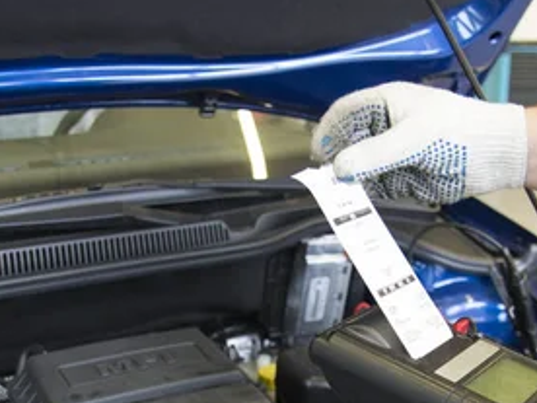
width of the glove with grey dots at (423, 143) in scene:
95 millimetres
estimated depth of the glove with grey dots at (423, 143):
882 millimetres
